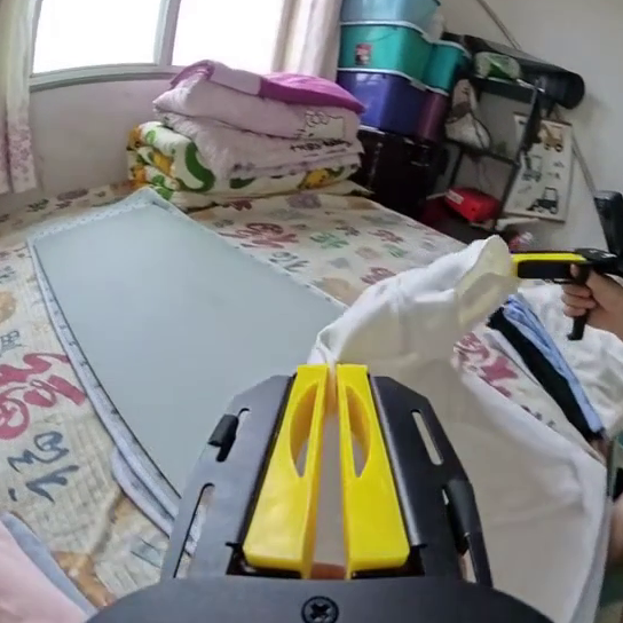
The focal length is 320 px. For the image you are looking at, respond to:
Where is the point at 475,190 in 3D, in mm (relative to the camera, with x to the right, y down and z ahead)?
(1363, -1062, 2451)

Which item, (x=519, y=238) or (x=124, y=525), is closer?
(x=124, y=525)

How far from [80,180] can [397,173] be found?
83.27 inches

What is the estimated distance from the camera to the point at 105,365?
0.560 m

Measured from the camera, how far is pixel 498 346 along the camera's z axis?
0.824 m

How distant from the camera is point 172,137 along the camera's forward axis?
1.228 metres

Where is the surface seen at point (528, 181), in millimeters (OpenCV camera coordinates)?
(1671, -1085, 2113)

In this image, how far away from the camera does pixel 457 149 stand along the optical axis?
255.6cm

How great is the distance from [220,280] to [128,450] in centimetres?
53.2

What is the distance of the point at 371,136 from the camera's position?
2.015m

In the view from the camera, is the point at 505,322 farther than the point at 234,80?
No

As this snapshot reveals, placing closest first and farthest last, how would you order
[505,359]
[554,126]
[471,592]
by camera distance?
1. [471,592]
2. [505,359]
3. [554,126]

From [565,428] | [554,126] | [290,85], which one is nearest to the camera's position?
[565,428]

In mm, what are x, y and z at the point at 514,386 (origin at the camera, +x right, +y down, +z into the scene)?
(524, 179, 715)

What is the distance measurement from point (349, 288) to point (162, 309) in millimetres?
526

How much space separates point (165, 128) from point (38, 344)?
116.3cm

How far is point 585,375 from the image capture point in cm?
63.2

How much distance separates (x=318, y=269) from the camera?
1025mm

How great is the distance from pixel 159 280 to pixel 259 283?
0.905 ft

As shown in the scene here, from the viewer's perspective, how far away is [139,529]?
351 millimetres

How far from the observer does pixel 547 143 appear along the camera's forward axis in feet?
6.419

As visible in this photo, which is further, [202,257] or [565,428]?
[202,257]

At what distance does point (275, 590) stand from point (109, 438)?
1.826 feet
